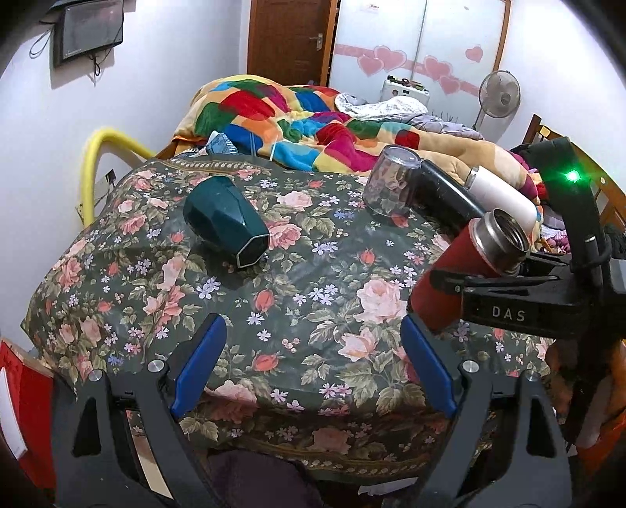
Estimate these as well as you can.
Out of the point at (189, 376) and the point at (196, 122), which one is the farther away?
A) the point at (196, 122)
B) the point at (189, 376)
A
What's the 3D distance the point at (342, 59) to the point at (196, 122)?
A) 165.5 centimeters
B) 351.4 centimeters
A
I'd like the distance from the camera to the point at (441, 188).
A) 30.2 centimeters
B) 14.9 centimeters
A
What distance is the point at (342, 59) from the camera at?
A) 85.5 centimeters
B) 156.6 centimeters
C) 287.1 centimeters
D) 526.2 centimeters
B
